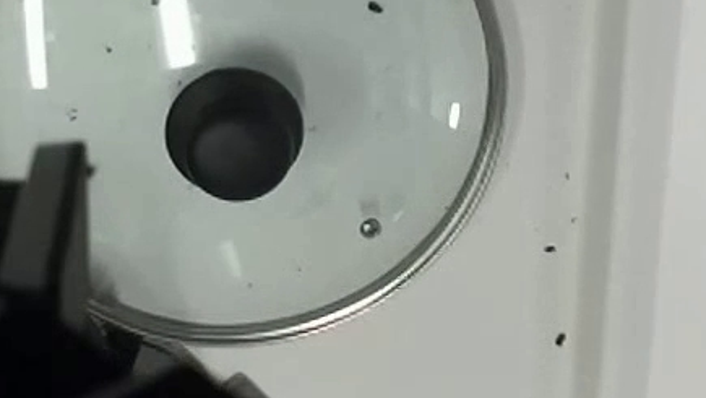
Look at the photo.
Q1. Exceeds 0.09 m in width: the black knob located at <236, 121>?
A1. No

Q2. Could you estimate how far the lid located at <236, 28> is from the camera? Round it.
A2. Maybe 53 cm.

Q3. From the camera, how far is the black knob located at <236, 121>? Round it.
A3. Roughly 49 cm.

